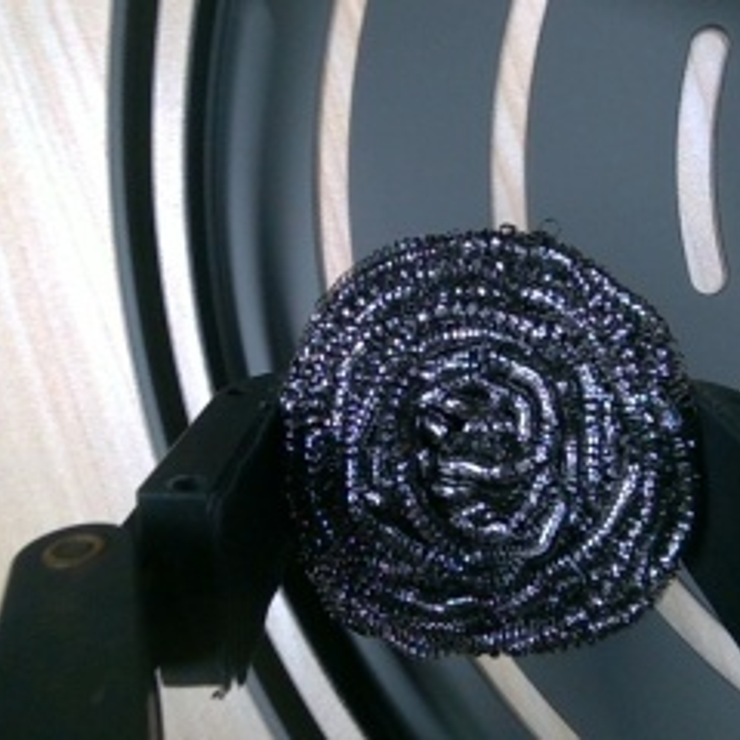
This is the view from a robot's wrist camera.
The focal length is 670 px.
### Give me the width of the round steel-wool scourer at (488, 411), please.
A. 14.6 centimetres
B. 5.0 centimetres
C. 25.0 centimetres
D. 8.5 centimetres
B

